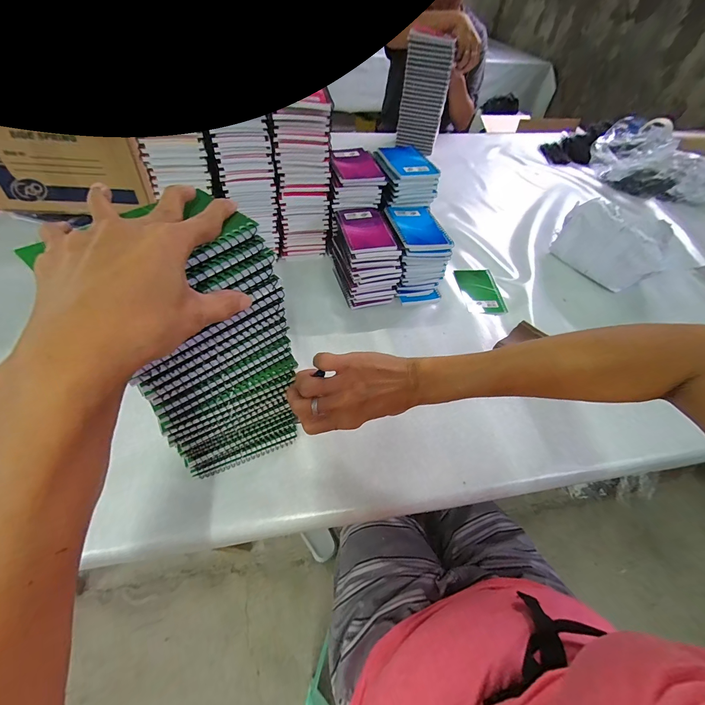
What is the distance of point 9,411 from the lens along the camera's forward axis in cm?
12.3

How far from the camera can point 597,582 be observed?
108.0cm

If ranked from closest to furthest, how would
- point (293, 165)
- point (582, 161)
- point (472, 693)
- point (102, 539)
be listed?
point (472, 693)
point (102, 539)
point (293, 165)
point (582, 161)

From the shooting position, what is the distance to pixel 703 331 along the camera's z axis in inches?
10.09

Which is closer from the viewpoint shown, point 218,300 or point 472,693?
point 218,300

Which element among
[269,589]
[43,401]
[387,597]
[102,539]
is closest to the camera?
[43,401]

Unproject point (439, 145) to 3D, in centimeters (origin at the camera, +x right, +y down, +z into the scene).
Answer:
(33.2, -78.8, 119.7)

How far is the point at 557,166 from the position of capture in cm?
108.0

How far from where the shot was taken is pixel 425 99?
100.5 centimetres

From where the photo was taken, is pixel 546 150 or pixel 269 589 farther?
pixel 546 150

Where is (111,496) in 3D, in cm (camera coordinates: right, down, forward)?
(-28.0, 16.8, 36.5)

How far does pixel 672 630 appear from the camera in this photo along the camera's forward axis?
101.8 centimetres

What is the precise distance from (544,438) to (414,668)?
0.316 meters

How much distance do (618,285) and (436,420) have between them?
0.544 meters

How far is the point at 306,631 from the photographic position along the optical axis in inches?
36.41

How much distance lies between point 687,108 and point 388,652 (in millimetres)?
2549

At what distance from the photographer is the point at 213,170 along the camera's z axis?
0.515m

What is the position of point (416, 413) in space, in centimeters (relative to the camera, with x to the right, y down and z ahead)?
(9.2, 8.8, 45.1)

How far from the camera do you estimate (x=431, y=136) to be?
3.520 feet

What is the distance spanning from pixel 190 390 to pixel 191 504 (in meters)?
0.184

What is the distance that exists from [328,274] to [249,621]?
3.365ft

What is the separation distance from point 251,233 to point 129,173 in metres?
0.586

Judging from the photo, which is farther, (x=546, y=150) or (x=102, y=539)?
(x=546, y=150)
